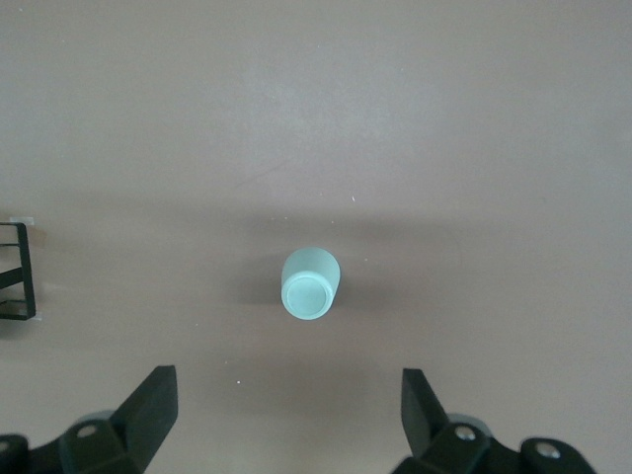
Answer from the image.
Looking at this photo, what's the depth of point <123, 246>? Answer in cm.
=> 50.1 centimetres
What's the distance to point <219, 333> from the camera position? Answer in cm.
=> 52.1 centimetres
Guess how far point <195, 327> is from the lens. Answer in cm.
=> 52.1 centimetres
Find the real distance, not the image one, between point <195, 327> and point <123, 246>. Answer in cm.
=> 14.3 centimetres
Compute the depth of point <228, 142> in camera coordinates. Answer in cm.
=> 47.0 centimetres
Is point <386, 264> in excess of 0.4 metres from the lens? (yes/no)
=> yes
